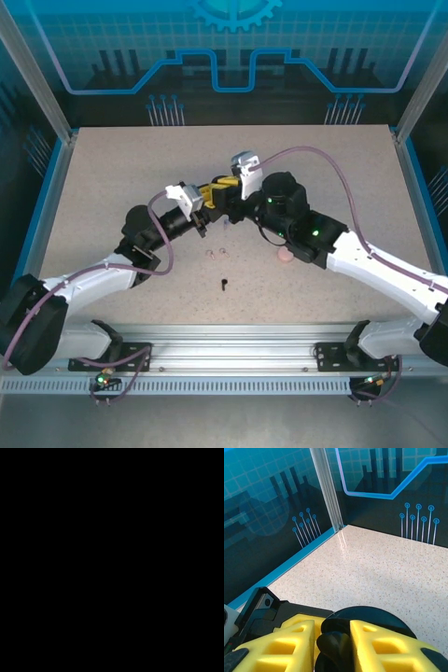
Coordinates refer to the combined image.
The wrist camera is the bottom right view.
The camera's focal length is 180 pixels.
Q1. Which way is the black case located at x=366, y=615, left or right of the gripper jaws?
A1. right

